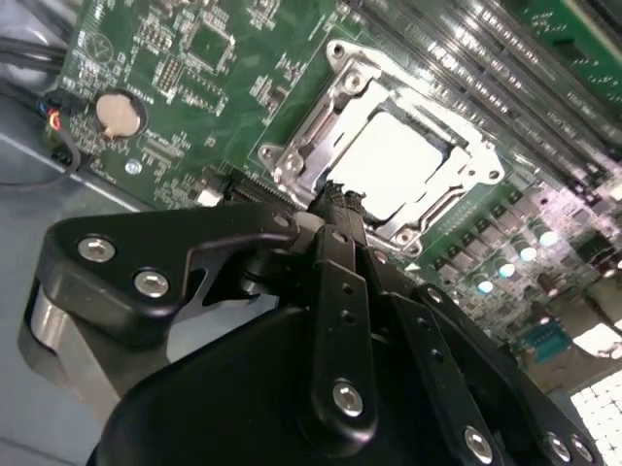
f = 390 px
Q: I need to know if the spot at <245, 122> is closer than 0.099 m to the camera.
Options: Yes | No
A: No
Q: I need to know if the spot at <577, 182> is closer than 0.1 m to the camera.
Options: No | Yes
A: No
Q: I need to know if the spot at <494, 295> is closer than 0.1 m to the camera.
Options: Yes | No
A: No
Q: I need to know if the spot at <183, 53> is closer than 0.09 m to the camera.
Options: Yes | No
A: No
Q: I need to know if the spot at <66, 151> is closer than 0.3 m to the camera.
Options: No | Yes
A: Yes
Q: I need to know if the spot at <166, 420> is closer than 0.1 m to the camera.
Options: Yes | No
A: Yes
